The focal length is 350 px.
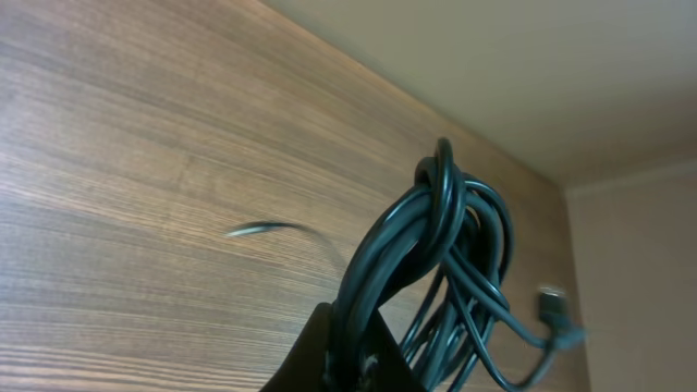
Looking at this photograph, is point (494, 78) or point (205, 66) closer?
point (205, 66)

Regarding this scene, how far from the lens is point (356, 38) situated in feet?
1.97

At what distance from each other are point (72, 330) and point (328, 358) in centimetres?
35.4

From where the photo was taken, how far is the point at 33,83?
34.8 centimetres

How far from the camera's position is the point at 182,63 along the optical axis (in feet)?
1.45

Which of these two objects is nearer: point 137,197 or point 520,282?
point 137,197

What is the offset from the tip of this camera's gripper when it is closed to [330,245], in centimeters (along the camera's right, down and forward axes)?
(-2.5, 3.5, 40.5)

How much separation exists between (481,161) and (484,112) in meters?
0.11

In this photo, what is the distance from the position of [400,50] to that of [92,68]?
45.1 centimetres

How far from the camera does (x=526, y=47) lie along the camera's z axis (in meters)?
0.58

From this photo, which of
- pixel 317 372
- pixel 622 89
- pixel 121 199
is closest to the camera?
pixel 317 372

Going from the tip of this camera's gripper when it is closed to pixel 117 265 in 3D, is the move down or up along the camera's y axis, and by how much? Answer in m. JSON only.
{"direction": "down", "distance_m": 0.034}

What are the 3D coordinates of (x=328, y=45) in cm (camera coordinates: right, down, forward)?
(-3.5, -25.8, 59.8)

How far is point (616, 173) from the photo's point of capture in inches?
34.92

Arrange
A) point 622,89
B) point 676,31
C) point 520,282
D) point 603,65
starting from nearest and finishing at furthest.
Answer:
point 676,31, point 603,65, point 622,89, point 520,282

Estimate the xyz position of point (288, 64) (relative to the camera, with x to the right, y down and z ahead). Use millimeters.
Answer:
(-93, -202, 538)

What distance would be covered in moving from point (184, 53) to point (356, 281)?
465mm

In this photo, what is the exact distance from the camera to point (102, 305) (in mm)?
336

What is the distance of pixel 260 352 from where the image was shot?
0.41 m

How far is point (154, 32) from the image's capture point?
1.414 ft

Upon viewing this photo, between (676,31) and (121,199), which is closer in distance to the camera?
(121,199)

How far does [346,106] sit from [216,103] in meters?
0.22

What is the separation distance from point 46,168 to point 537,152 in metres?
0.91

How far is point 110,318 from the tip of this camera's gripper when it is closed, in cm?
34.2

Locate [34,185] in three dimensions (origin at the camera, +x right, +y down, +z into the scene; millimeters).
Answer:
(-296, -11, 329)

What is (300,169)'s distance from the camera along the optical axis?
50.3cm

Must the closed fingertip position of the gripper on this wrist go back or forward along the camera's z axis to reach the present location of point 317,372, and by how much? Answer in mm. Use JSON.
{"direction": "back", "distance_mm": 32}
